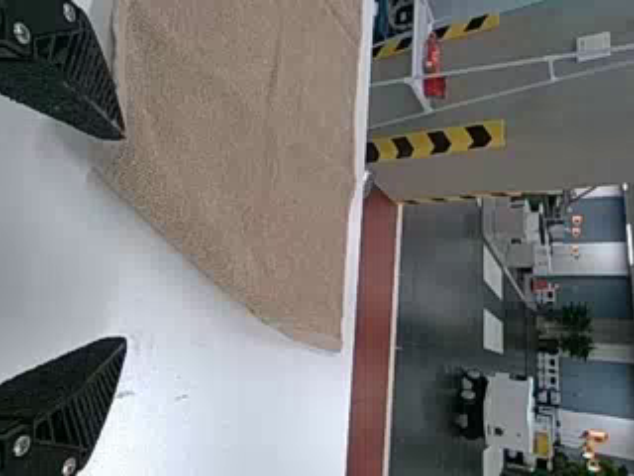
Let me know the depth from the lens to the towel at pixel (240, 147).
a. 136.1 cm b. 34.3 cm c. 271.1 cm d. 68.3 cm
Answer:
b.
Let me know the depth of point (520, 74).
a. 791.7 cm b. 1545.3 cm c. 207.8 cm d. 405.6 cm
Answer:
c.
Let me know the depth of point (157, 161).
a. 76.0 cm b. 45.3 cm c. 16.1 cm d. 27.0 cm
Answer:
d.
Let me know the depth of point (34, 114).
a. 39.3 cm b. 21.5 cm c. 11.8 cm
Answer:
b.
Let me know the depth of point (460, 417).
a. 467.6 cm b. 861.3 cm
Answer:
a.
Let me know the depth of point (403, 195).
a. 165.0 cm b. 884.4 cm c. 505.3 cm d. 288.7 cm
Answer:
d.
